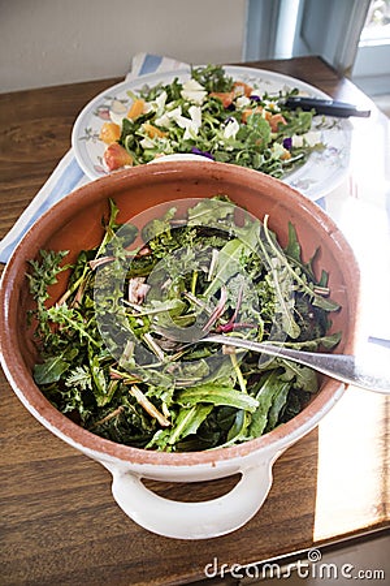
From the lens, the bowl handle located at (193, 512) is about 602 millimetres away.
